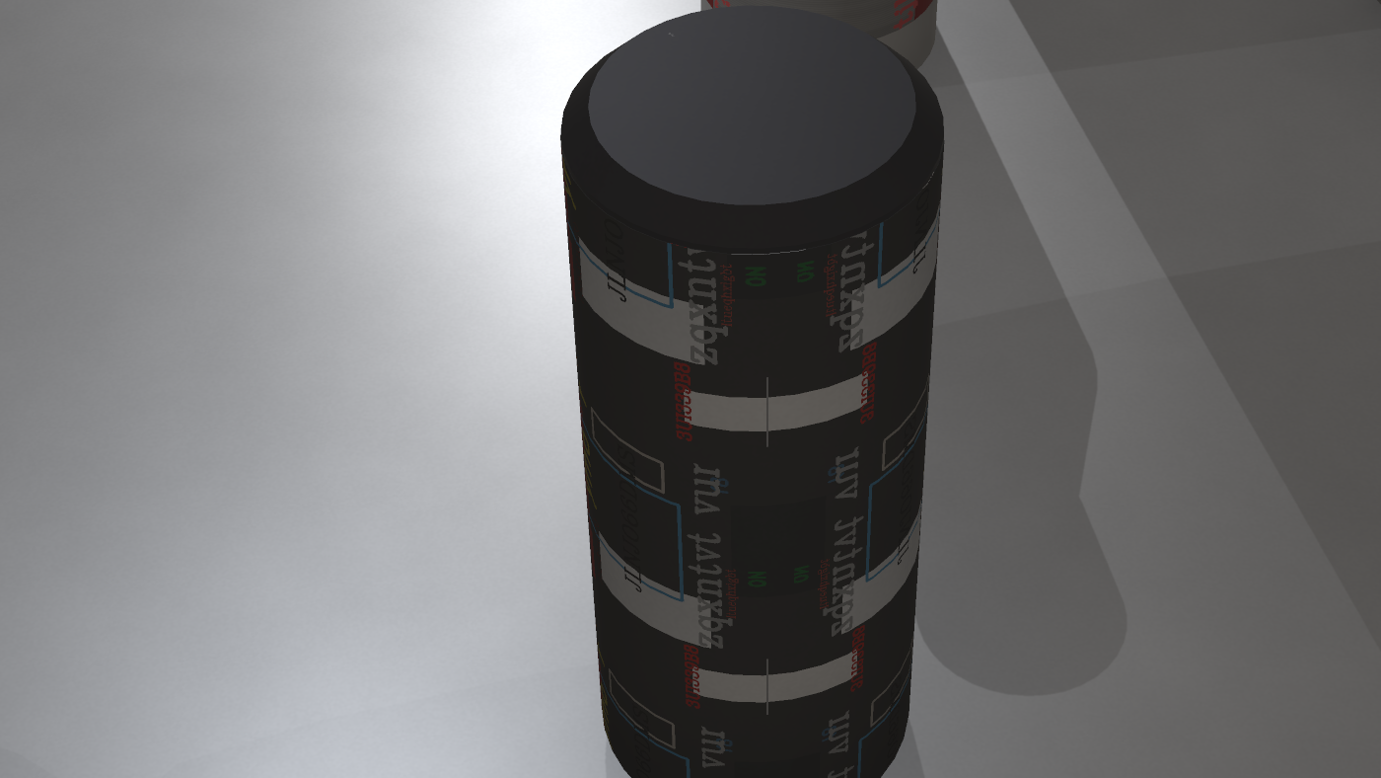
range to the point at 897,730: 0.418 meters
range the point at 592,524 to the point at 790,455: 0.049 meters
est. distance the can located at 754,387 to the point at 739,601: 0.045 meters
